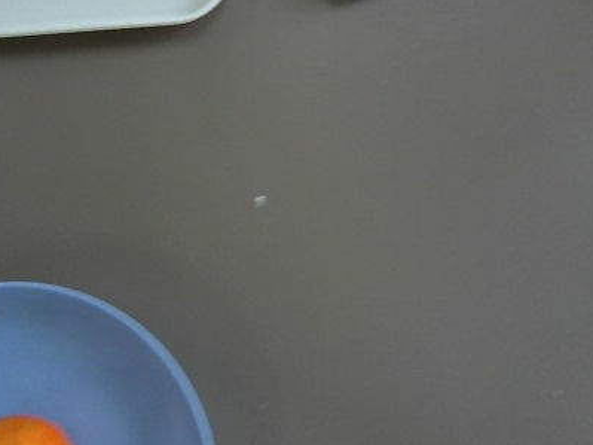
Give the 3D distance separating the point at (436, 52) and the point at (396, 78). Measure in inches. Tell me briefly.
The distance from the point at (436, 52) to the point at (396, 78) is 1.1 inches.

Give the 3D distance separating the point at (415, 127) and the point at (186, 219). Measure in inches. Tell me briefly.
The distance from the point at (415, 127) to the point at (186, 219) is 5.5 inches.

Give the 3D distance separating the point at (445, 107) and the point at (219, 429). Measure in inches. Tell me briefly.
The distance from the point at (445, 107) to the point at (219, 429) is 8.7 inches.

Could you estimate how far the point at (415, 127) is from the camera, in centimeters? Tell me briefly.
Along the camera's viewing axis, the point at (415, 127) is 39.4 centimeters out.

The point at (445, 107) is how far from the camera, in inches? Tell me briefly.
The point at (445, 107) lies at roughly 15.5 inches from the camera.

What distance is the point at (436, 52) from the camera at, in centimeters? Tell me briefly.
Relative to the camera, the point at (436, 52) sits at a depth of 39.4 centimeters.

